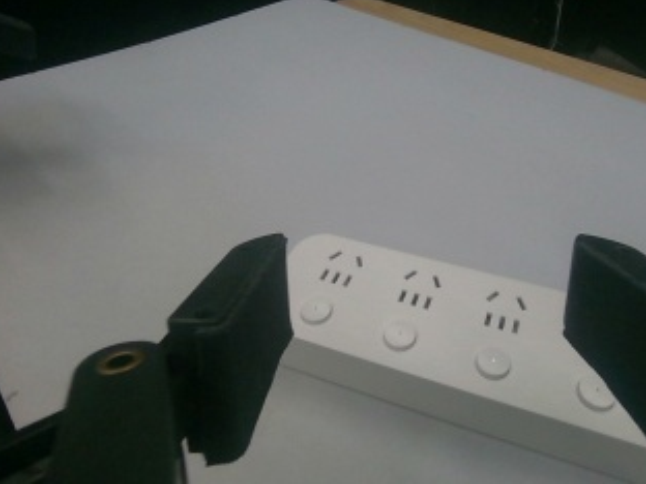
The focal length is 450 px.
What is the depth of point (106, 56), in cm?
52.4
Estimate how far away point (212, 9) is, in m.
0.628
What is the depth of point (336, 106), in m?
0.426
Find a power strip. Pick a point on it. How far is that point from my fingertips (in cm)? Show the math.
Where the fingertips would meet: pixel (413, 261), depth: about 11.2 cm
Power strip: pixel (429, 334), depth: about 20.4 cm
Ahead = object depth - fingertip depth = 20.4 - 11.2 = 9.2 cm
Right of the fingertips: about 1.4 cm
Down from the fingertips: about 3.8 cm
Total distance = sqrt(ahead^2 + right^2 + down^2) = sqrt(9.2^2 + 1.4^2 + 3.8^2) = 10.1 cm
